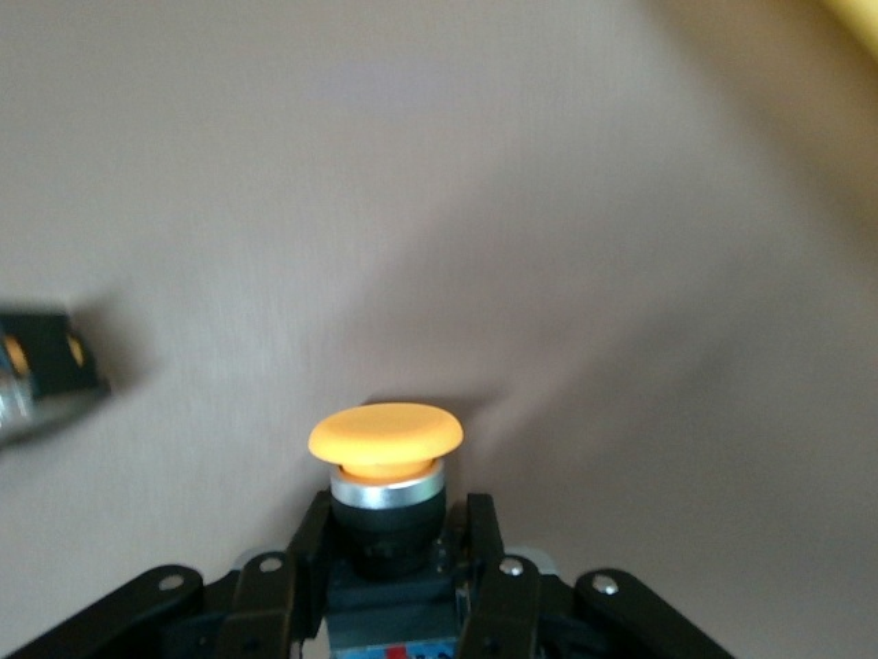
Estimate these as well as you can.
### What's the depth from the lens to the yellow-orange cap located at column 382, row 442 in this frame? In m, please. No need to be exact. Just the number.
0.12

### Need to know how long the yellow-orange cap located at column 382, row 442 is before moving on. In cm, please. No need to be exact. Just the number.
4

